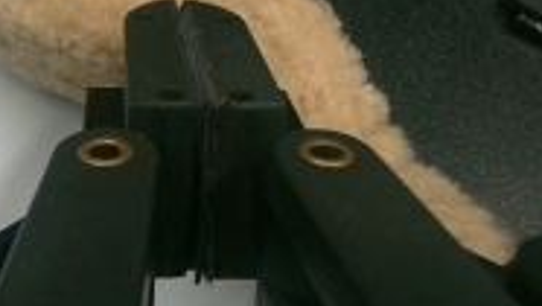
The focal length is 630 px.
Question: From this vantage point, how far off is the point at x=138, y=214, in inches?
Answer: 2.5 inches

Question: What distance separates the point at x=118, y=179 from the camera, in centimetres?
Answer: 6.8 centimetres

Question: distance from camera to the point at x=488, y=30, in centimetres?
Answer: 11.4 centimetres

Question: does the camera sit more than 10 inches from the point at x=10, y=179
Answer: no

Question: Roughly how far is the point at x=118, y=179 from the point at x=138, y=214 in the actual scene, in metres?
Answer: 0.006 metres

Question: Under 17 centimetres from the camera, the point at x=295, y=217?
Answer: yes

